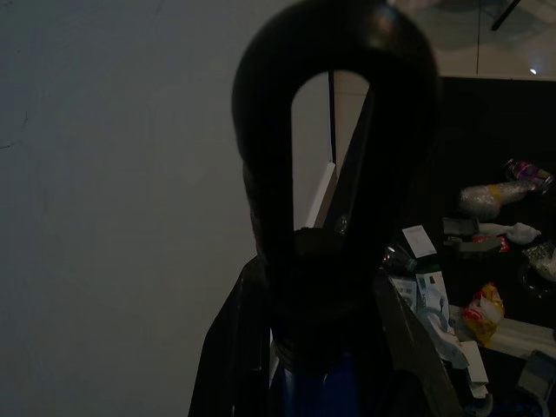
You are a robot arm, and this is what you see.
Pick the nearer of point (x=62, y=79) and point (x=84, y=322).
Answer: Point (x=62, y=79) is closer to the camera.
I'm trying to tell which is farther from the camera, point (x=53, y=27) or point (x=49, y=342).
Answer: The farther one is point (x=49, y=342).
How far is point (x=84, y=322) from point (x=463, y=192)? I need it in cm. A rough figure will do.
Answer: Around 78 cm, point to point.
Is point (x=463, y=192) less than 140 cm out from the lens?
Answer: yep
What's the camera's distance to point (x=62, y=220)? I need it in cm. A rough figure will do.
Answer: Roughly 25 cm from the viewpoint.
